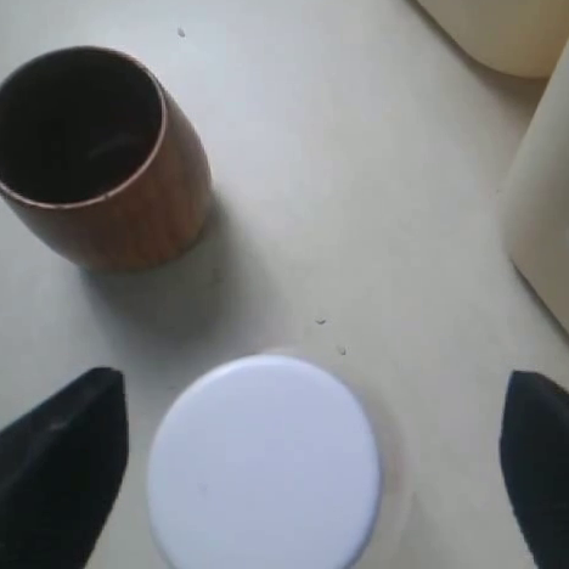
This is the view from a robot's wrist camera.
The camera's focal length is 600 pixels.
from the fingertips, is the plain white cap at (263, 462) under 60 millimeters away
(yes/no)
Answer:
Yes.
